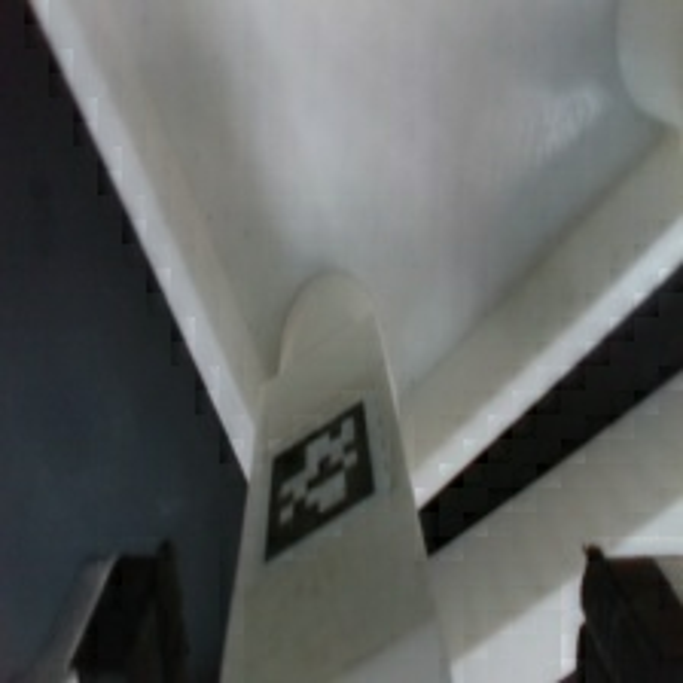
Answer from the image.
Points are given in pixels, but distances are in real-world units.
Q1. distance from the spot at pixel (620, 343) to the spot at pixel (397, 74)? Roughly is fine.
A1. 9 cm

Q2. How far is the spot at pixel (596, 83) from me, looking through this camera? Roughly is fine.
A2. 14 cm

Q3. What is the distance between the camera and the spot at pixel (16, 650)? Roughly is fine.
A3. 17 cm

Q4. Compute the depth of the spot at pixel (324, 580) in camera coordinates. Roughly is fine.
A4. 7 cm

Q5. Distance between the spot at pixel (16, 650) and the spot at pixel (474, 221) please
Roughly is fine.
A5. 17 cm

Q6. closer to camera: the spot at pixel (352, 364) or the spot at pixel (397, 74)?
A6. the spot at pixel (352, 364)

